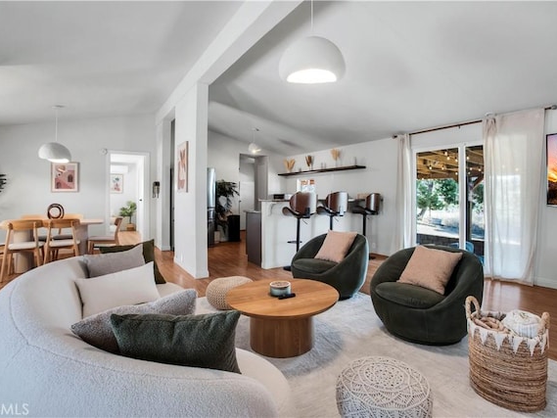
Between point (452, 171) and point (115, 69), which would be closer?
point (115, 69)

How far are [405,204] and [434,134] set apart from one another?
132cm

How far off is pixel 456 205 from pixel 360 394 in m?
4.74

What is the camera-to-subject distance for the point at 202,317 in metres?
0.98

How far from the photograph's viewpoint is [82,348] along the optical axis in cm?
89

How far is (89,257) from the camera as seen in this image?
2.25 metres

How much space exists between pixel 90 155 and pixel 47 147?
67.0 inches

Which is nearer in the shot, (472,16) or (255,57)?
(472,16)

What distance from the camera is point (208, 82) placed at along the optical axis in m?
4.40

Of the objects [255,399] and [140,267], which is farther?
[140,267]

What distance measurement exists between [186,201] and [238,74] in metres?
2.14

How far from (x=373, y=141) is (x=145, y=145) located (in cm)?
513

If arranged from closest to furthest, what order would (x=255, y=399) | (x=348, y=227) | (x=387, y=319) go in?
(x=255, y=399), (x=387, y=319), (x=348, y=227)

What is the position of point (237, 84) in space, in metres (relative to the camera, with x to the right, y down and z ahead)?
(-0.70, -2.10, 5.17)

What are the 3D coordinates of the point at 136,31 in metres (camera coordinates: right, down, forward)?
(-1.46, -1.82, 3.15)

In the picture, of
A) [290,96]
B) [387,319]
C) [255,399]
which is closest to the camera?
[255,399]

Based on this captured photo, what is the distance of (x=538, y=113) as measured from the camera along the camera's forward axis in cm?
406

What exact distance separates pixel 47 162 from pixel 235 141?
454 centimetres

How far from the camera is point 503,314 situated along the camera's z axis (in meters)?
2.04

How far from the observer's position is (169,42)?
3.58 metres

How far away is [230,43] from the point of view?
3.27 m

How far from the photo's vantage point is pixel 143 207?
7.41 m

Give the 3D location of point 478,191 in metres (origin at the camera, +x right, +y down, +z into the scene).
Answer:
(3.21, -0.28, 4.90)
